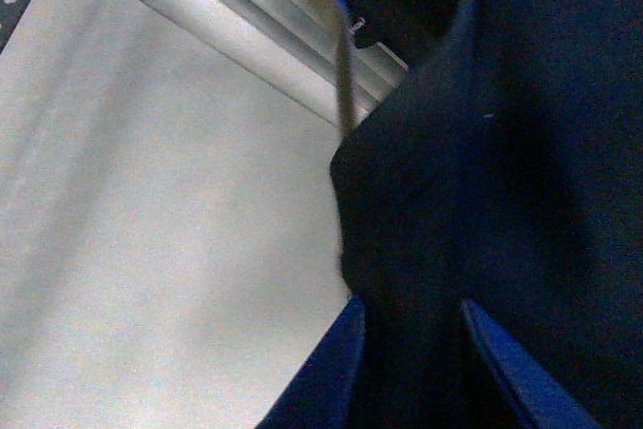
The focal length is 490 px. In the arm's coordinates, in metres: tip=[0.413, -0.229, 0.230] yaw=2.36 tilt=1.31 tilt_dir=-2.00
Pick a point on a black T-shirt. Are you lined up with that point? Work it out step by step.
Black T-shirt: pixel (556, 167)
Going straight down, the gripper lands at: (409, 309)
Offset right in the image ≈ 0.023 m
Offset up in the image ≈ 0.045 m
Image right, in the arm's axes = (cos(yaw), sin(yaw)) = (cos(2.36), sin(2.36)) = (-0.710, 0.704)
Image up, in the arm's axes = (-sin(yaw), cos(yaw)) = (-0.704, -0.710)
Move = offset right * image right + offset up * image up = 0.023 * (-0.710, 0.704) + 0.045 * (-0.704, -0.710) = (-0.048, -0.016) m
Goal = tip + move = (0.413, -0.229) + (-0.048, -0.016) = (0.365, -0.245) m
Length of the move = sqrt((-0.048)^2 + (-0.016)^2) = 0.051 m
Lined up (within 0.02 m)? 0.051 >= 0.02, so no
